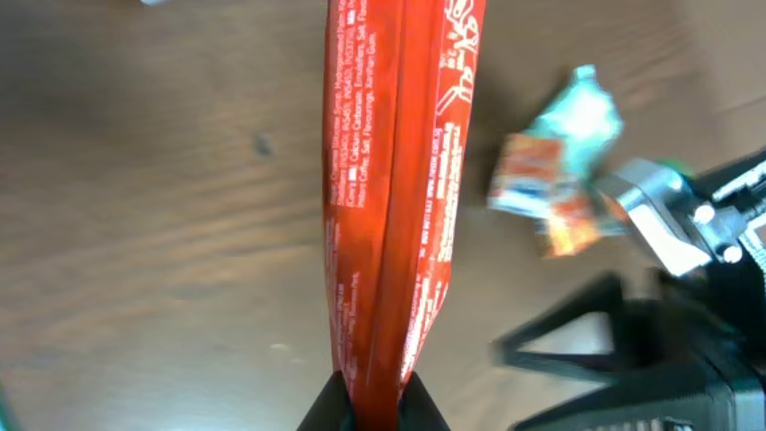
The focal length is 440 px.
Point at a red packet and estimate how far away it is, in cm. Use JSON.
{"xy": [400, 42], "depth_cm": 7.0}
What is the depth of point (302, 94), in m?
0.339
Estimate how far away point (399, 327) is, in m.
0.075
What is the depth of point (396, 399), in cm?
7.9
